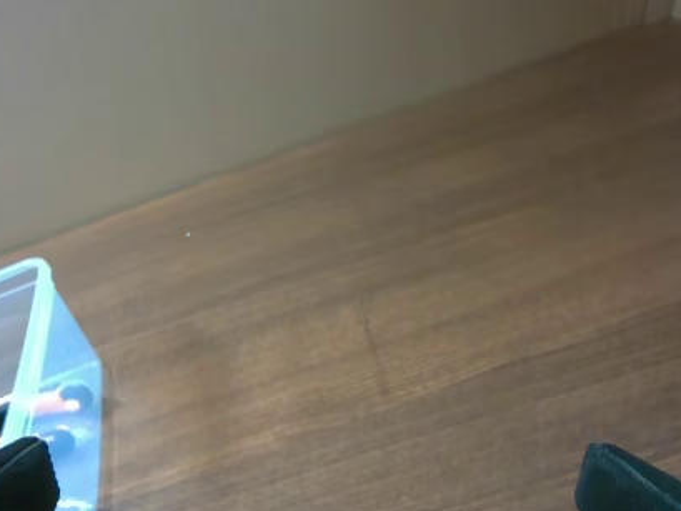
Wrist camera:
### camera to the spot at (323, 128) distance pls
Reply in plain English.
Measured from the camera, the spot at (323, 128) is 63.0 cm away.

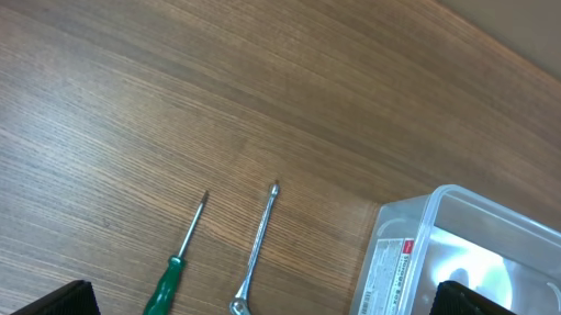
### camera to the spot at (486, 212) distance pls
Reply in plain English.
Measured from the camera, the spot at (486, 212) is 32.1 cm away.

